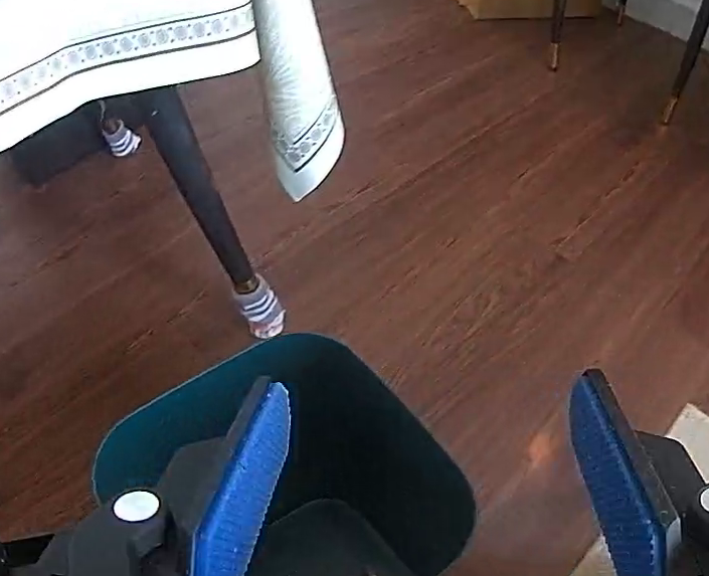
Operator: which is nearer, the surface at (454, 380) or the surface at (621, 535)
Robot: The surface at (621, 535)
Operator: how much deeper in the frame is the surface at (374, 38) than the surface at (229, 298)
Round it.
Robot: 53cm
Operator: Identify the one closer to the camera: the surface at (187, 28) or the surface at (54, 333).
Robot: The surface at (187, 28)
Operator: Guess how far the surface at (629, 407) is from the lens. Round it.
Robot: 73cm
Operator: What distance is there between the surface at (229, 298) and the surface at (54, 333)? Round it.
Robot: 27cm
